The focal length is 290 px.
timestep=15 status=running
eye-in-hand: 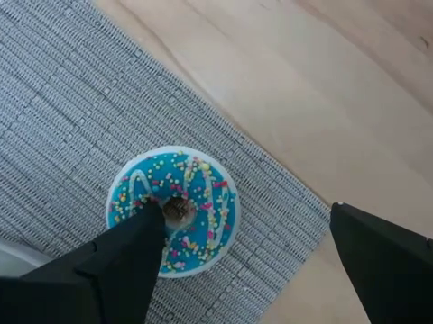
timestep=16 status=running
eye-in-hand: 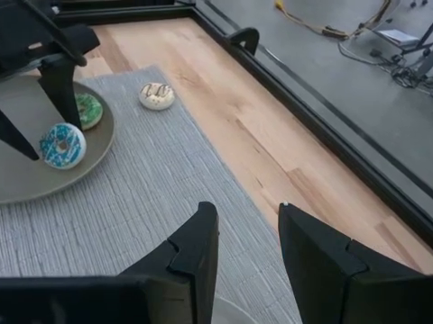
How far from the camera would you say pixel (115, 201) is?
About 315 mm.
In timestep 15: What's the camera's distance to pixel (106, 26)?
Estimated at 124 mm.
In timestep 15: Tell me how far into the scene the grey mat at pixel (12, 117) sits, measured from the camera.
Close to 122 mm.
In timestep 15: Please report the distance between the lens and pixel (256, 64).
127 mm, roughly.
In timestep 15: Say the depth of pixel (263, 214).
I'd estimate 127 mm.
